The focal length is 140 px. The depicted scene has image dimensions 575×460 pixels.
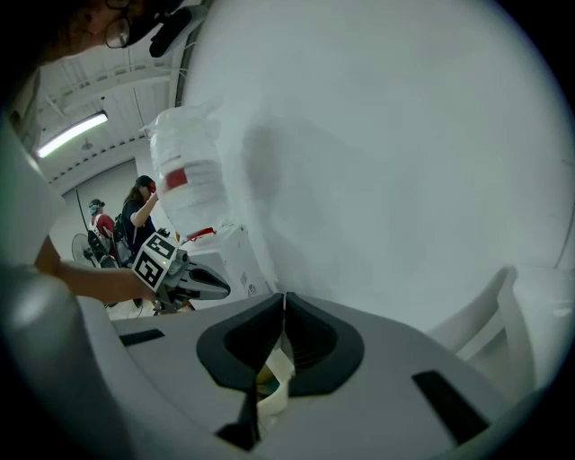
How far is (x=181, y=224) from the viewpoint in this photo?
0.409m

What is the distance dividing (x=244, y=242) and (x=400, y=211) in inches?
24.15

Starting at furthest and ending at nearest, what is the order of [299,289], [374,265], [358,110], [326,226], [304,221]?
[299,289] > [304,221] > [326,226] > [374,265] > [358,110]

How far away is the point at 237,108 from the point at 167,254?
0.646 m

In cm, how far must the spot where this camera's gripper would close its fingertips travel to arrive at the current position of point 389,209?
27.2

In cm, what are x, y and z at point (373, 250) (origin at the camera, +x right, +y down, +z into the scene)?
(20.9, 5.3, 30.3)

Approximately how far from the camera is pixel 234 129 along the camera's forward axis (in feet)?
1.746

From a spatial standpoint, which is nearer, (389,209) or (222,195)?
(389,209)

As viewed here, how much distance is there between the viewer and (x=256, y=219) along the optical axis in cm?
68.7

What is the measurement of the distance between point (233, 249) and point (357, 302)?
19.48 inches

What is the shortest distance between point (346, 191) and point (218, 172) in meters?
0.436

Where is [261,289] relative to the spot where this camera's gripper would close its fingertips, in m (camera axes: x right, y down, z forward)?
(-0.144, 0.286, 0.604)

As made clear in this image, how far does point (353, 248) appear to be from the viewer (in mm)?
345

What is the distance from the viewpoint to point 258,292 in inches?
25.70

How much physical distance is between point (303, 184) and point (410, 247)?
0.317m

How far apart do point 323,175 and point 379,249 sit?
0.229 metres

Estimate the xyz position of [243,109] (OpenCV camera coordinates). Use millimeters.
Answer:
(-188, -499, 440)

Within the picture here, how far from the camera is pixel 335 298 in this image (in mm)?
477

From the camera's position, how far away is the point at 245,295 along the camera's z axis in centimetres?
51.5

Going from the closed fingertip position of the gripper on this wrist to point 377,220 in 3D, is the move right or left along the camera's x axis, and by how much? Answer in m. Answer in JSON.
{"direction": "right", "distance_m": 0.204}

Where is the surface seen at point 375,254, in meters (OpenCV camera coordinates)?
(0.216, 0.064, 0.301)

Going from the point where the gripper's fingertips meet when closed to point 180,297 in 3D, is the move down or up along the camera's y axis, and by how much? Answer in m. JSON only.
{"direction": "down", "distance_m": 0.086}

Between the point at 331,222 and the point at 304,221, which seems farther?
the point at 304,221

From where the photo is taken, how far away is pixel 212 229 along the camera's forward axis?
45.7cm

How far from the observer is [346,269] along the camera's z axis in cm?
38.7

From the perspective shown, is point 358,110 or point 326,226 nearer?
point 358,110

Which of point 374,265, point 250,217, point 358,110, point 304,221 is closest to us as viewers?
point 358,110
